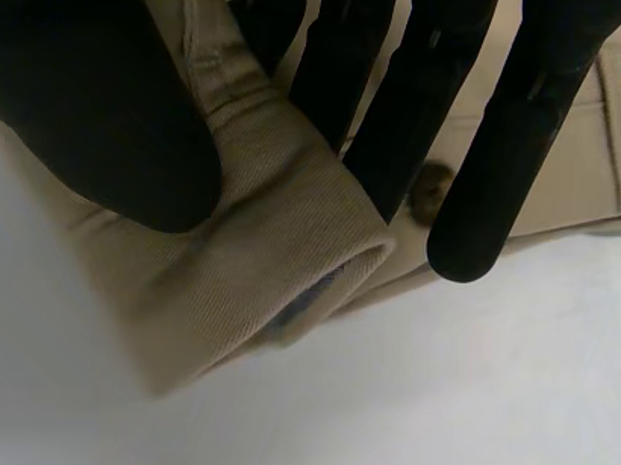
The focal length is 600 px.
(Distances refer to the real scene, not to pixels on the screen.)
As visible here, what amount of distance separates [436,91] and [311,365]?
8.2 centimetres

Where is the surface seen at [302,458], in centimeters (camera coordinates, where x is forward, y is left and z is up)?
(16.4, 0.2, -6.3)

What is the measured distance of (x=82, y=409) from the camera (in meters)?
0.157

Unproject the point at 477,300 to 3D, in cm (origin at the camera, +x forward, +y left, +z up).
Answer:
(19.4, -5.4, -2.2)

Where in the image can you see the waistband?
[270, 238]

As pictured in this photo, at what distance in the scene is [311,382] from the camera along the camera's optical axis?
0.553 ft

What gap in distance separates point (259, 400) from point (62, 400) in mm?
54

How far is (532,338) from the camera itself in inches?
7.89

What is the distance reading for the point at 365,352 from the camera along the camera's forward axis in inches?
6.85

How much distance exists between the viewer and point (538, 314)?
0.204 m

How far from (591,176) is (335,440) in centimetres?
12.8

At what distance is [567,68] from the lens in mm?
122

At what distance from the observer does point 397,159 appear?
14.2 cm

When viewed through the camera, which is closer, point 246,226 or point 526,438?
point 246,226

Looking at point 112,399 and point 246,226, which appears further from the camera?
point 112,399

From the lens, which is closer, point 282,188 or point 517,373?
point 282,188

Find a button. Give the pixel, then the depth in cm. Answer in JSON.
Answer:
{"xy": [430, 185], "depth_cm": 18.6}

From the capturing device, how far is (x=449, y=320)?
0.187 meters
